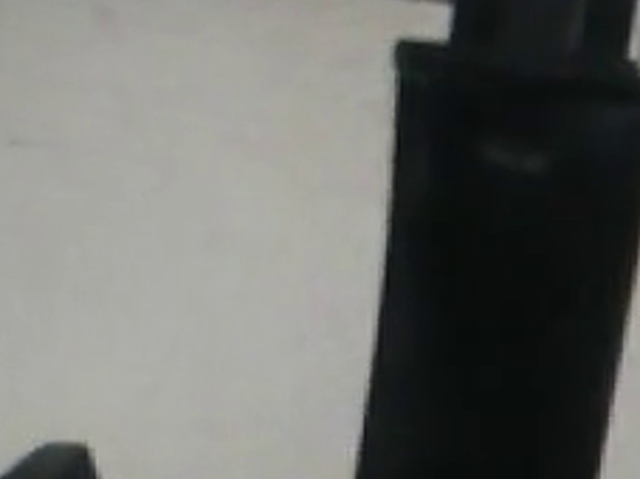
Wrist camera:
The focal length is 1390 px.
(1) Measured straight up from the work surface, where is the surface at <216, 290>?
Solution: 0.0 cm
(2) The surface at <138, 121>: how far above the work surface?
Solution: 0.0 cm
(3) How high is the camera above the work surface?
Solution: 16.4 cm
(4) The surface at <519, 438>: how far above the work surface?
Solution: 7.4 cm
